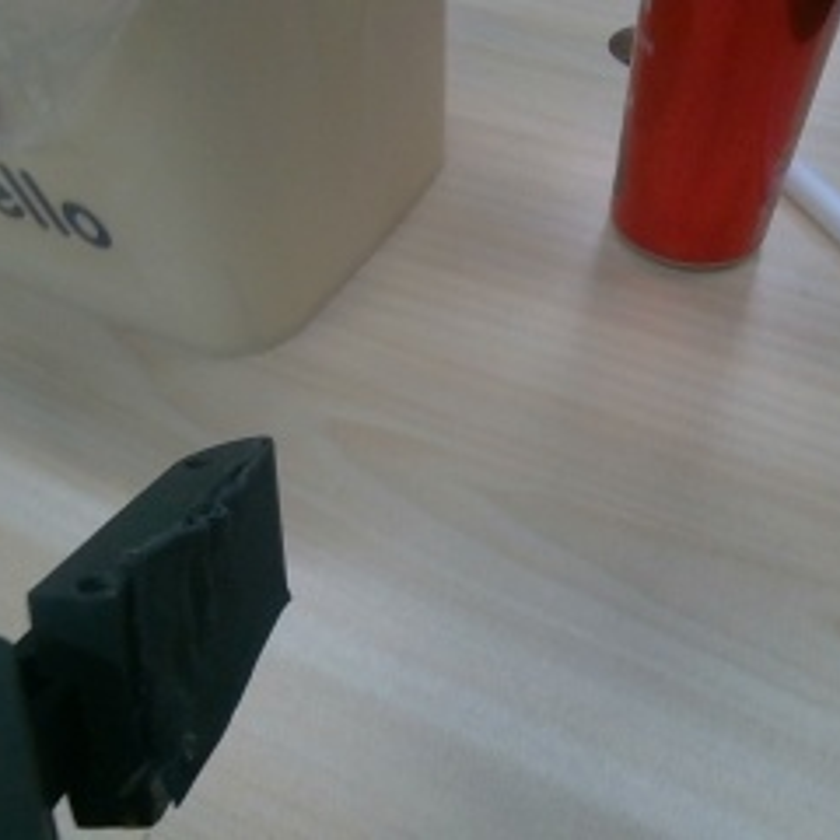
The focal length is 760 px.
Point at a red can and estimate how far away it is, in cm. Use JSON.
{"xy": [729, 54], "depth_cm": 20.7}
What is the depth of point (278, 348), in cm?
24.1
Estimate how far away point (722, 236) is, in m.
0.252
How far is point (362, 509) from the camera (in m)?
0.206
